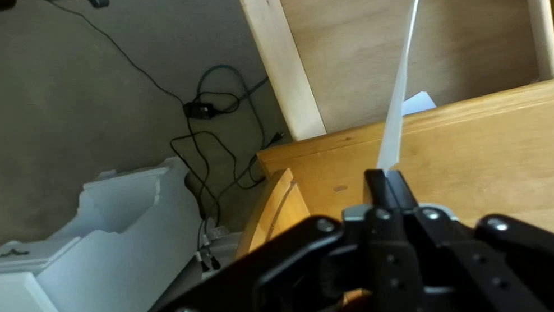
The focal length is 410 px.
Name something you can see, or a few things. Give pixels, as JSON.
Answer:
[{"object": "open drawer", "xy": [398, 27]}]

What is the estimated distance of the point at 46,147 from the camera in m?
1.99

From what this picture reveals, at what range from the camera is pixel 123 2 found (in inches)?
57.58

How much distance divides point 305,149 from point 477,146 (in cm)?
20.2

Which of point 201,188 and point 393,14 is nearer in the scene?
point 393,14

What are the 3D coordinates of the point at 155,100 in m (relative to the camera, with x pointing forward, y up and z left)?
(1.590, 0.209, 0.454)

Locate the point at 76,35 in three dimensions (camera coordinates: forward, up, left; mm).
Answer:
(1608, 455, 749)

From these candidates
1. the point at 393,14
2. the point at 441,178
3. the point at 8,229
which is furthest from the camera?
the point at 8,229

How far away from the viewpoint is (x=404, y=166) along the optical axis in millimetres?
474

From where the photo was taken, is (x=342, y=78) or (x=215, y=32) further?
(x=215, y=32)

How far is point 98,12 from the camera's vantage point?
152.1cm

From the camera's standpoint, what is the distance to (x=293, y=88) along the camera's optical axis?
0.60 meters

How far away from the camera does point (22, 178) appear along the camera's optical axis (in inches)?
85.66

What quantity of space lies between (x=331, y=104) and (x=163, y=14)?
0.98 metres

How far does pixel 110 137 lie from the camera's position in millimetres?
1781

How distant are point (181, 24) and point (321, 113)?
922 mm

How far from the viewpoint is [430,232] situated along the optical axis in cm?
11.6

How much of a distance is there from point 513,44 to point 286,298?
0.54 metres
